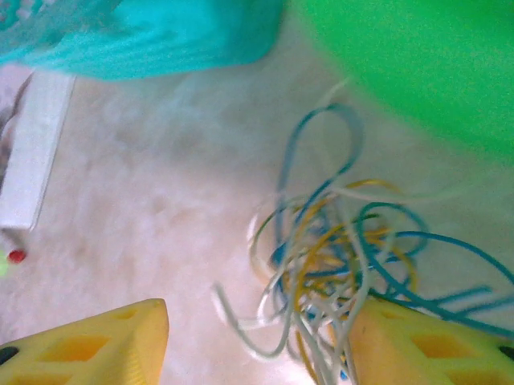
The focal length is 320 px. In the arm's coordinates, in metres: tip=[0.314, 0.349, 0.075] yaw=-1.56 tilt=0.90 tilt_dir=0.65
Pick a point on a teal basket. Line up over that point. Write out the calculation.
Teal basket: pixel (102, 39)
Going straight down, the gripper lands at: (312, 304)
Offset right in the image ≈ -0.085 m
Offset up in the image ≈ 0.127 m
Image right, in the arm's axes = (cos(yaw), sin(yaw)) = (cos(-1.56), sin(-1.56)) = (0.011, -1.000)
Image up, in the arm's axes = (-sin(yaw), cos(yaw)) = (1.000, 0.011)
Move = offset right × image right + offset up × image up = -0.085 × (0.011, -1.000) + 0.127 × (1.000, 0.011) = (0.126, 0.086) m
Goal = tip + move = (0.314, 0.349) + (0.126, 0.086) = (0.440, 0.435) m
Length of the move = √(0.126² + 0.086²) = 0.153 m
Already lined up (within 0.02 m)? 0.153 ≥ 0.02, so no
